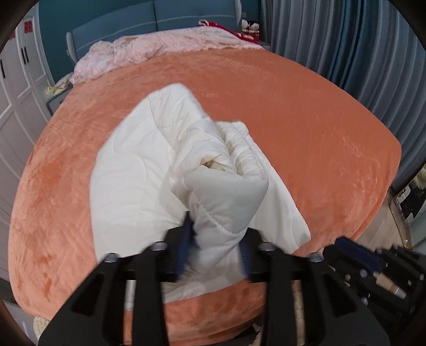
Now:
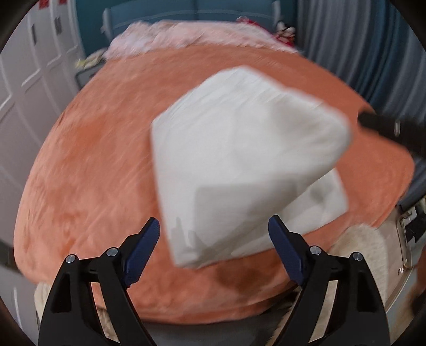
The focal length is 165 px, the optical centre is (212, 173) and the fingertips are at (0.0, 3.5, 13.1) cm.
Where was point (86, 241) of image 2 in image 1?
[59, 281]
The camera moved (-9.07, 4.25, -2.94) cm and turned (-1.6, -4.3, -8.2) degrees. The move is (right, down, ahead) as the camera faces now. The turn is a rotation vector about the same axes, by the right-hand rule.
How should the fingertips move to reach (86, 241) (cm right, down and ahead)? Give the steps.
In image 1: (59, 281)
Lens distortion: too large to triangulate
Estimated depth ≈ 21.4 cm
Right of the camera ≈ -23.2 cm
Down from the camera ≈ 12.4 cm
Offset = (right, down, depth) - fingertips = (-23.2, 12.4, 21.4) - (0.0, 3.5, 13.1) = (-23.2, 8.9, 8.3) cm
Would closing now pinch that exact spot? no
